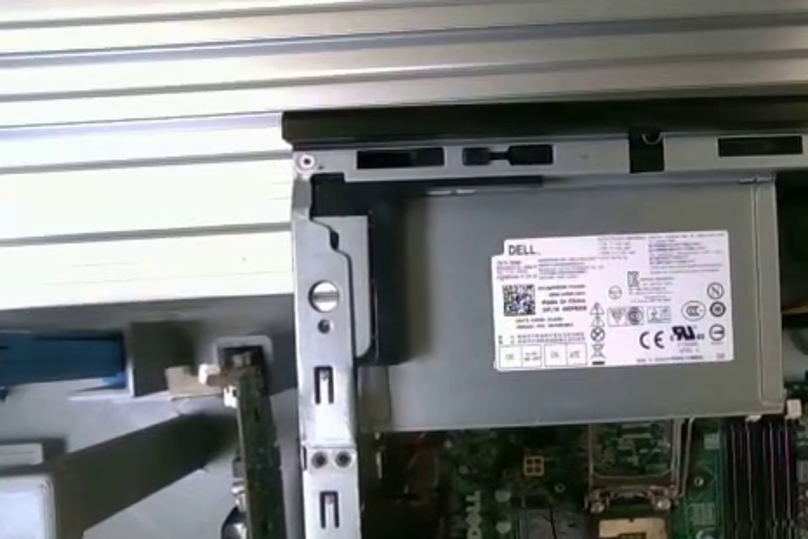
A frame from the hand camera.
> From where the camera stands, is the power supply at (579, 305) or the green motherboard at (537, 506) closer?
The power supply.
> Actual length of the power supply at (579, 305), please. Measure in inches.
4.8 inches.
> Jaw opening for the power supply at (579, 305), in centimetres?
7.7 centimetres.
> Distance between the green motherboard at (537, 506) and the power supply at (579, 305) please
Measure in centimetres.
17.4 centimetres.
